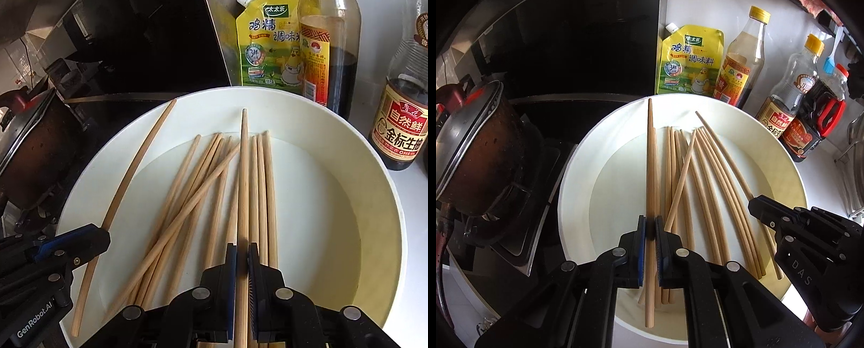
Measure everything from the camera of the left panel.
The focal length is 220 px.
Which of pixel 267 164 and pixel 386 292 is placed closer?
pixel 386 292

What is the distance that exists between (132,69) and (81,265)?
0.408 meters

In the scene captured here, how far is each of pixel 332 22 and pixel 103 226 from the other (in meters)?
0.259

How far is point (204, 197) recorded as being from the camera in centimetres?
21.0

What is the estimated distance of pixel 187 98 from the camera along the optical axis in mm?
228

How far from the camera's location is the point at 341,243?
14.7 cm

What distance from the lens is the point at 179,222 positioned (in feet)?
0.638

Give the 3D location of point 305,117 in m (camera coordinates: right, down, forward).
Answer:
(0.082, -0.054, 0.184)

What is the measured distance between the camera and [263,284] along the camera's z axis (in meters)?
0.080

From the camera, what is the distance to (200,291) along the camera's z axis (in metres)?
0.075

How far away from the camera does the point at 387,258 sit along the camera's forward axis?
0.311 ft

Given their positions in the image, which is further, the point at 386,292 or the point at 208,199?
the point at 208,199

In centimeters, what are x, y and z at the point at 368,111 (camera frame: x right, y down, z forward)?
(22.0, -10.0, 25.2)

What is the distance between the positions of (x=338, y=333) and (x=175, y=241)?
16.0cm

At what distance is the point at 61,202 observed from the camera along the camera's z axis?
255 mm

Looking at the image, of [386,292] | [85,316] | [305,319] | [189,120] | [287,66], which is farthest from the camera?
[287,66]

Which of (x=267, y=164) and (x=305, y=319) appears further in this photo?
(x=267, y=164)

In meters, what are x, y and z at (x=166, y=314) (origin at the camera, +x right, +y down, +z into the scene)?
(-0.018, 0.047, 0.063)

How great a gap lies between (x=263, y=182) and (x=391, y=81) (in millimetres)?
161

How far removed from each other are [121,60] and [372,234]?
0.511 meters

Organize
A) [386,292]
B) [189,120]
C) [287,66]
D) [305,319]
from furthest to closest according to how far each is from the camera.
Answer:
[287,66] > [189,120] > [386,292] > [305,319]

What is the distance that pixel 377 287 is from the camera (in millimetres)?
92
